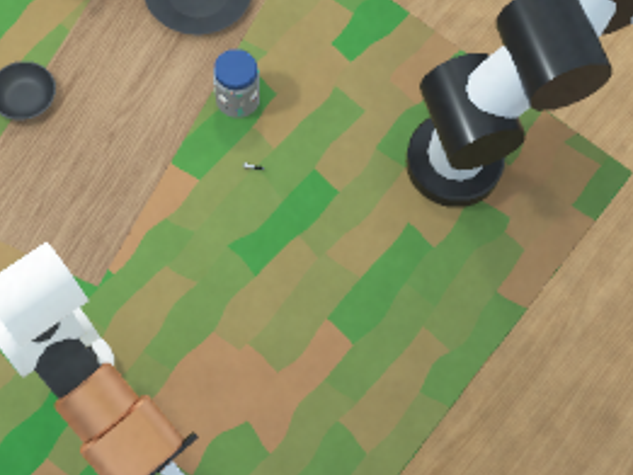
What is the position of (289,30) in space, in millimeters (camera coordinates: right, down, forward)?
(-41, -319, 1680)

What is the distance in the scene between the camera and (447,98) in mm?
1415

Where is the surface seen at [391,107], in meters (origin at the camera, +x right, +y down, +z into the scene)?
(0.113, -0.195, 1.638)

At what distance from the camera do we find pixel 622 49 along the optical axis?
2705mm

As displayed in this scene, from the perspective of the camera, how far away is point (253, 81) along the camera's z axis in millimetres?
1546

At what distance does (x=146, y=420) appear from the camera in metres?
1.086

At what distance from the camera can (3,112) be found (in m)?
1.593

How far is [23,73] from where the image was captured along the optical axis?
1.626 metres

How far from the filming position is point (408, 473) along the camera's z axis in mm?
2316

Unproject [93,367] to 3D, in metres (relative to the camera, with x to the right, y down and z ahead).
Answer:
(-0.219, 0.127, 1.085)

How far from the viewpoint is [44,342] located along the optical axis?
3.497ft

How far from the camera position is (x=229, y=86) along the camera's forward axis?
153.5 cm
